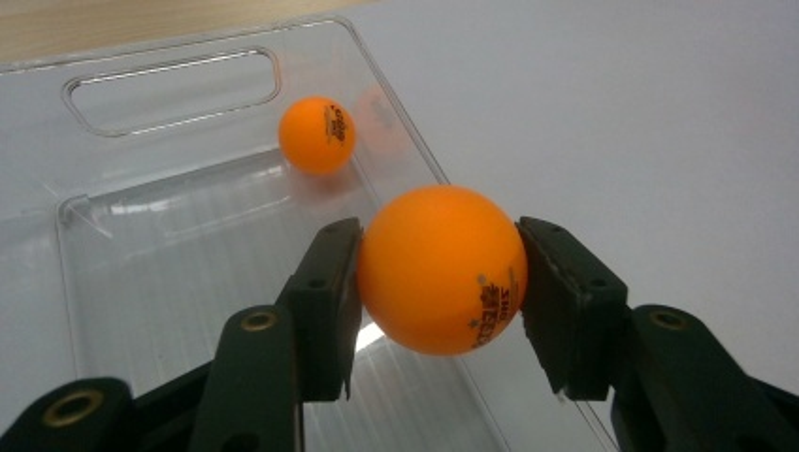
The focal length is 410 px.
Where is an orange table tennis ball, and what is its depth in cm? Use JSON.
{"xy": [441, 258], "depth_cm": 6.9}
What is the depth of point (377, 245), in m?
0.079
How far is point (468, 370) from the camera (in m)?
0.194
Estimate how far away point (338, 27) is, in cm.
18.6
